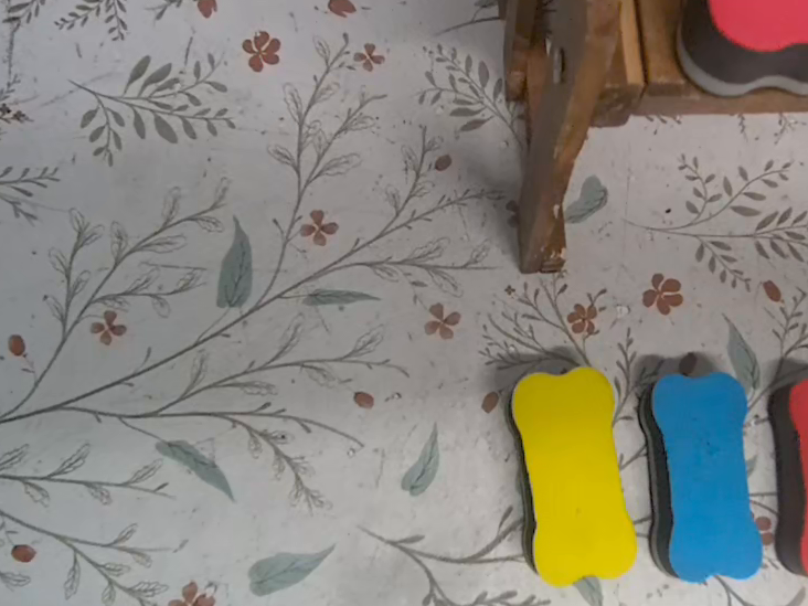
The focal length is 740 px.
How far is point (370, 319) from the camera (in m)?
0.297
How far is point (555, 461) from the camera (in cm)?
27.2
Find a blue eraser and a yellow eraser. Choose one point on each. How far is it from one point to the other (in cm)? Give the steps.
Blue eraser: at (710, 542), depth ~ 27.2 cm
Yellow eraser: at (563, 410), depth ~ 27.7 cm
Difference across the image ~ 7.0 cm
Depth difference = 27.7 - 27.2 = 0.5 cm
Total distance = sqrt(difference across the image**2 + depth difference**2) = sqrt(7.0**2 + 0.5**2) = 7.0 cm
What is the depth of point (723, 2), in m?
0.149
